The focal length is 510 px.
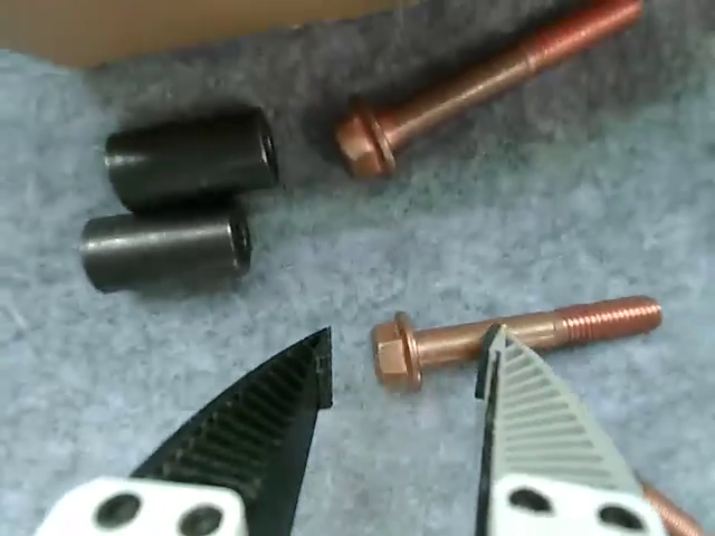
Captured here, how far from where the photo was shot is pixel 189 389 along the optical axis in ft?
0.411

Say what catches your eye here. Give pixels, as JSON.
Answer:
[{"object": "copper bolt", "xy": [514, 334]}]

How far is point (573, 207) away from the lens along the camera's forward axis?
0.372 feet

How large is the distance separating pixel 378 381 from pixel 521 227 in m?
0.050

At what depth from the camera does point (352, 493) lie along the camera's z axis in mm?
135

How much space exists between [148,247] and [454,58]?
0.244ft

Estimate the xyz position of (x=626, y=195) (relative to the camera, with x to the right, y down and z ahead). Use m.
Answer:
(0.061, -0.014, 0.113)

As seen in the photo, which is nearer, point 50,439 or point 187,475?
point 187,475

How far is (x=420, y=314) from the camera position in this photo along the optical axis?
121mm

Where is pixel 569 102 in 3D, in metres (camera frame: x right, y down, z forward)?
(0.046, -0.033, 0.107)

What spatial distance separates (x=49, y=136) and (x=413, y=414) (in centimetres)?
10.5

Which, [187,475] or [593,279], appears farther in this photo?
[593,279]

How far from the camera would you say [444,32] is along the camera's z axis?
0.102 metres

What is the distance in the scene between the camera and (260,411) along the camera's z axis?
9.8cm

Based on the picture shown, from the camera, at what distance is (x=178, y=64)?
0.103 m

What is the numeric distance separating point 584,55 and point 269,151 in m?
0.067

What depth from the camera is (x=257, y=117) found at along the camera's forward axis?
0.104 m
